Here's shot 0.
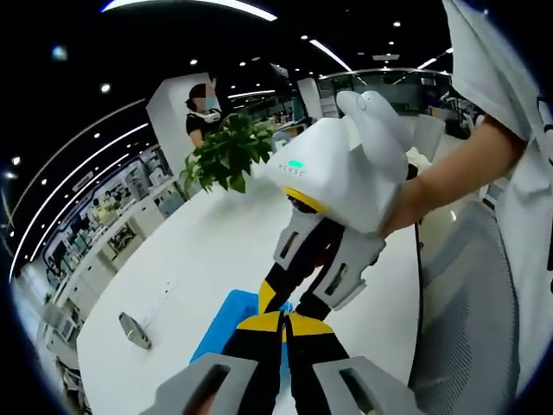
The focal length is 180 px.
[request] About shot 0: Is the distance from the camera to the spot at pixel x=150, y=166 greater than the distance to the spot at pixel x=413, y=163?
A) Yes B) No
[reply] A) Yes
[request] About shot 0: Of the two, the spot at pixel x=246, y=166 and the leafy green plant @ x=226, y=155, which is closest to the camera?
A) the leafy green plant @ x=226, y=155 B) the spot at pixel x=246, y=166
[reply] A) the leafy green plant @ x=226, y=155
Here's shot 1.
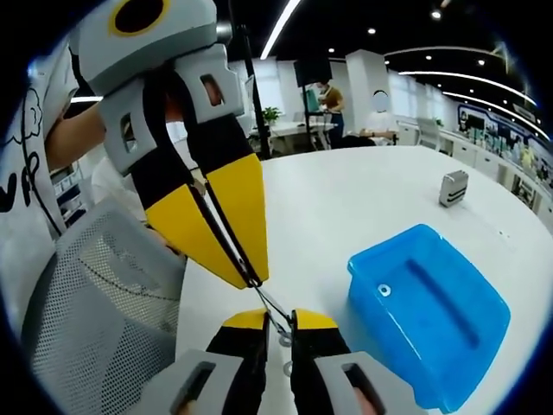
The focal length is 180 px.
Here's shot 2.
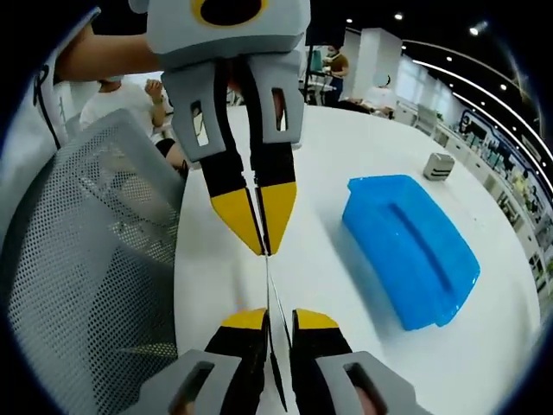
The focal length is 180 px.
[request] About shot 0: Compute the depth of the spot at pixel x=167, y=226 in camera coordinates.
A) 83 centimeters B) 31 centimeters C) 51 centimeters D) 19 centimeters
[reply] A) 83 centimeters
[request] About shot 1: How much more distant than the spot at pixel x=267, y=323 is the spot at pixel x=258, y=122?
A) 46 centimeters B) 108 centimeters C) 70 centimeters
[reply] C) 70 centimeters
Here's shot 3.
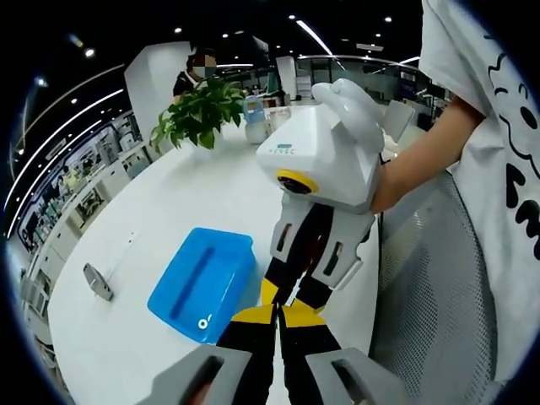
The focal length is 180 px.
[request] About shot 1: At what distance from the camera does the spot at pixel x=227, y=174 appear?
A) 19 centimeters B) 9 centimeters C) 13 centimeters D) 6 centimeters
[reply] D) 6 centimeters
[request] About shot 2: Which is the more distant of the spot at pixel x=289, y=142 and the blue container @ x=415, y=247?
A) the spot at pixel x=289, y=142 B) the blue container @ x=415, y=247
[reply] B) the blue container @ x=415, y=247
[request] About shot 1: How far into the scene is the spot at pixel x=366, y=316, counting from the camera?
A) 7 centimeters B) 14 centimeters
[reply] B) 14 centimeters
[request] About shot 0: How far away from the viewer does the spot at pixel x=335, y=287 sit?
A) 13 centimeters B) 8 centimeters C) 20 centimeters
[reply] A) 13 centimeters
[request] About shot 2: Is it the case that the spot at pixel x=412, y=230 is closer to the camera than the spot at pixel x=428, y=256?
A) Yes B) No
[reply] B) No
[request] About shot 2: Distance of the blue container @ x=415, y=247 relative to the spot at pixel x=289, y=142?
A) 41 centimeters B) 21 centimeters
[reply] B) 21 centimeters
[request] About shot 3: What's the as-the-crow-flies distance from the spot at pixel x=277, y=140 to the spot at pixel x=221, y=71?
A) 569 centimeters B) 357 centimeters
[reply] A) 569 centimeters
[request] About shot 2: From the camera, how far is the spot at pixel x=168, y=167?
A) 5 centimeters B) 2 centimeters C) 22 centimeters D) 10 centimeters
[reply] C) 22 centimeters
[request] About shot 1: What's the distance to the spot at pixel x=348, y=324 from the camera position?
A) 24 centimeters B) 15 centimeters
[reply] B) 15 centimeters
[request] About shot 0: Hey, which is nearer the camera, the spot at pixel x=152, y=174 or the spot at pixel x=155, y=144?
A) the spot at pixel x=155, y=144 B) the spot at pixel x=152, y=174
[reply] B) the spot at pixel x=152, y=174
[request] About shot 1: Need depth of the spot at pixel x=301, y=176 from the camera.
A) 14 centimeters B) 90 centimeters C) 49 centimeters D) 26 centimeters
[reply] C) 49 centimeters
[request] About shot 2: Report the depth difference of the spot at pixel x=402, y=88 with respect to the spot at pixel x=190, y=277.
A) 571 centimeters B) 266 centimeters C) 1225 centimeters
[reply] B) 266 centimeters
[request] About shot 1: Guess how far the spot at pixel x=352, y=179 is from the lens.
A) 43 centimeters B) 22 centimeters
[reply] A) 43 centimeters
